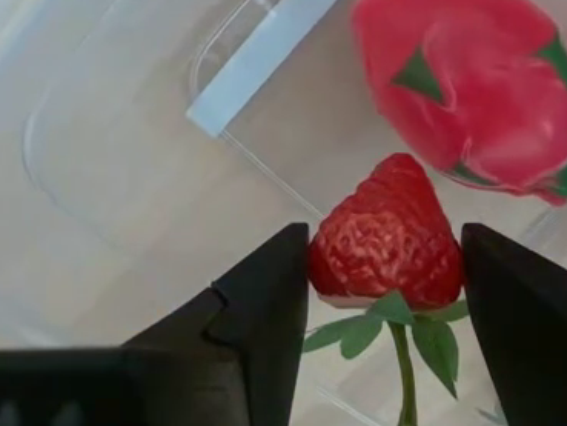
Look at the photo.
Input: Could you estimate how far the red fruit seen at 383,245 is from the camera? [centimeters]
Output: Estimated at 9.4 centimeters.
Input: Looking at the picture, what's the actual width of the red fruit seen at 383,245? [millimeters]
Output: 27 millimeters or so.
